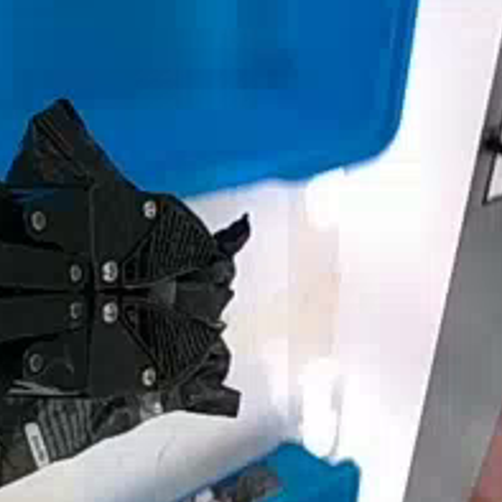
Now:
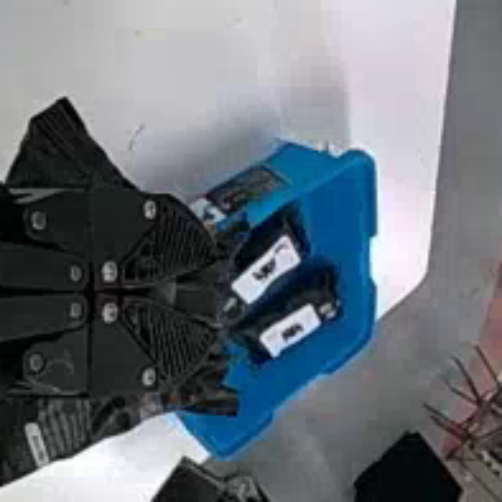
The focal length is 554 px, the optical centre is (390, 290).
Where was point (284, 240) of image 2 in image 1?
out of view
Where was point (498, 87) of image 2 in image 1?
[476, 327]
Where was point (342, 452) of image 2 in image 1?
out of view
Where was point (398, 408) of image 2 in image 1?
out of view
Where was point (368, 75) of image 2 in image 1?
[363, 385]
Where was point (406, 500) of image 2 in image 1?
out of view
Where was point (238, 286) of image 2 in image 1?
out of view
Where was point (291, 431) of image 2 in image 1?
out of view
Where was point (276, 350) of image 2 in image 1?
out of view
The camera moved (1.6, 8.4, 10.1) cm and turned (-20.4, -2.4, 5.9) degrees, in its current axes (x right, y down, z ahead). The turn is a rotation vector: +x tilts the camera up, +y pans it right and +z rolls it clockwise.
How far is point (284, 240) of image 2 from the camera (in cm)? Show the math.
Same point in image 1: out of view, so can't triangulate
Depth ≈ 49.3 cm
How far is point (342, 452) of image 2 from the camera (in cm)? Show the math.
Same point in image 1: out of view, so can't triangulate
Depth ≈ 394.1 cm
